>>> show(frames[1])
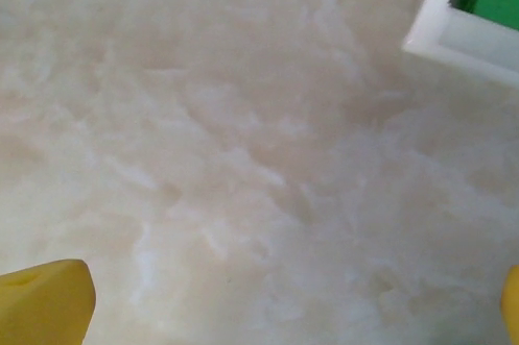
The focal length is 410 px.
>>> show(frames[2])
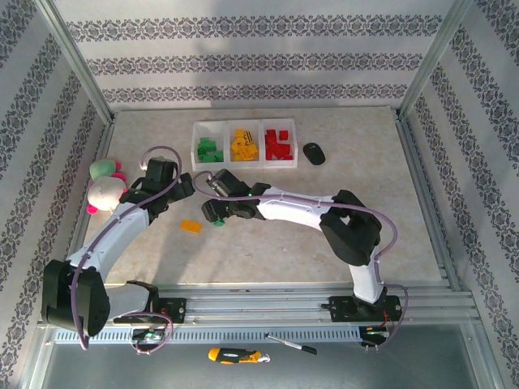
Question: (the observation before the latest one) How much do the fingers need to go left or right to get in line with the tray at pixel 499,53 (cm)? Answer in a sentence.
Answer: The left/right displacement of the tray at pixel 499,53 relative to the tool tip is 10.8 centimetres right.

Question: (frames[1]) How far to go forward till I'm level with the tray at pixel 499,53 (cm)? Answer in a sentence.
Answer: The axial distance from the jaws to the tray at pixel 499,53 is 14.7 centimetres.

